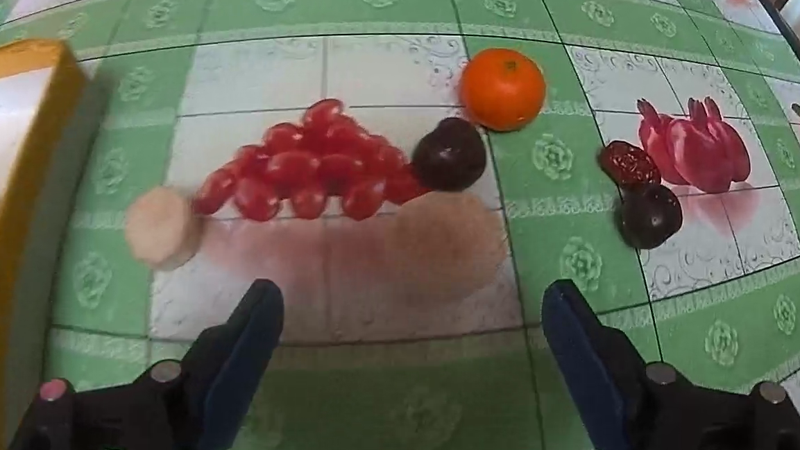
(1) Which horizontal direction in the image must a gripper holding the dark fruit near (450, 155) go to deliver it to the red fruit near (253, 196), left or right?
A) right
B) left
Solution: B
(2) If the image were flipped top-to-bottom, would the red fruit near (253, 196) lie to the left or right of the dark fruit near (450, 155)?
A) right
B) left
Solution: B
